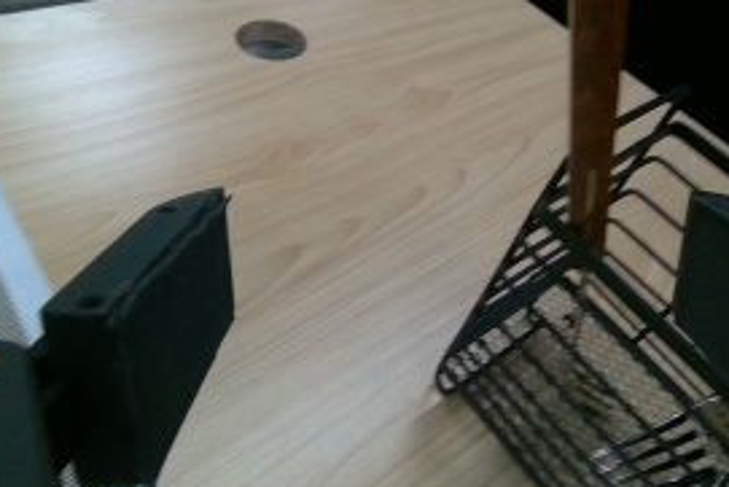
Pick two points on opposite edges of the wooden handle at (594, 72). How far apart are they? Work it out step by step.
True size ≈ 1.0 cm
Edges: (570, 71), (621, 74)
Size in the image = √((621 - 570)² + (74 - 71)²) = 51 px
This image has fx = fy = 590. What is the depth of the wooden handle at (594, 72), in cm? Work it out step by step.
Distance = focal length · true size / size in the image = 590 · 1.0 / 51 = 11.6 cm
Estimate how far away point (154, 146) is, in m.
0.320
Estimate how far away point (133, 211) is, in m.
0.287
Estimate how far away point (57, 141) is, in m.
0.307
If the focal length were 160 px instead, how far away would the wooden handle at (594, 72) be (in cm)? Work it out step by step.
Distance = focal length · true size / size in the image = 160 · 1.0 / 51 = 3.1 cm
